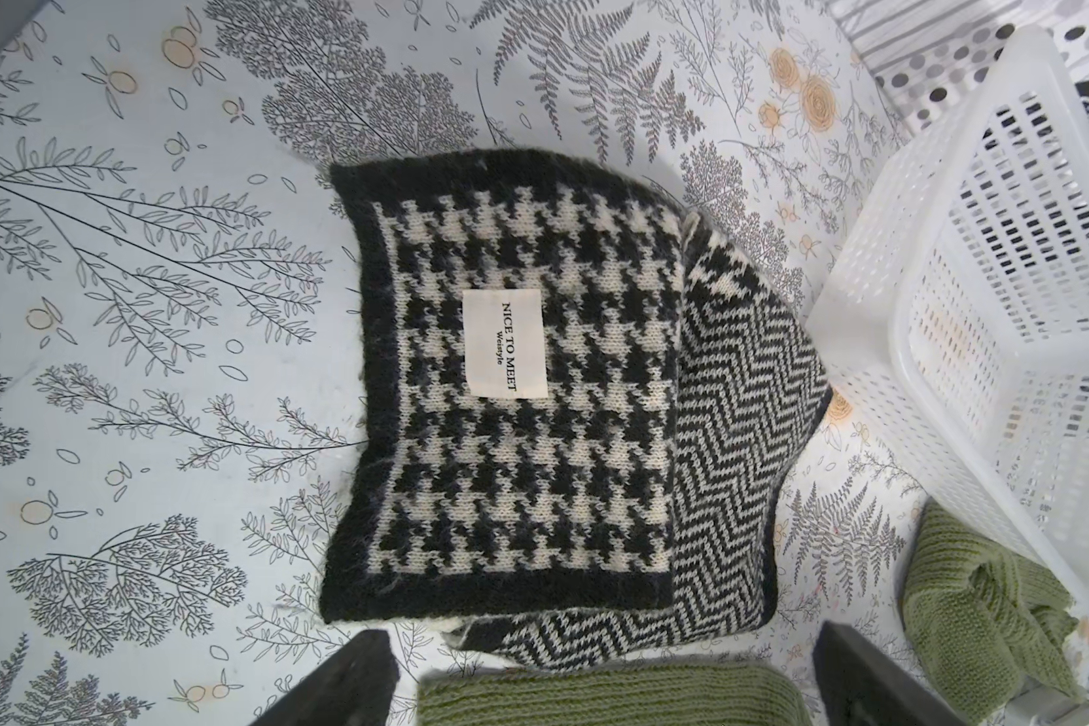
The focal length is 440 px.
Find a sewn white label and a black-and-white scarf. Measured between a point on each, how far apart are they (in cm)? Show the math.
Sewn white label: pixel (506, 342), depth ≈ 21.2 cm
Black-and-white scarf: pixel (540, 476), depth ≈ 21.4 cm
Gap in the image plane ≈ 6.2 cm
Depth gap = 21.4 - 21.2 = 0.2 cm
Total distance = √(gap in the image plane² + depth gap²) = √(6.2² + 0.2²) = 6.2 cm
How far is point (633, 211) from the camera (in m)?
0.205
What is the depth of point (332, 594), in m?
0.189
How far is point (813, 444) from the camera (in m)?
0.364
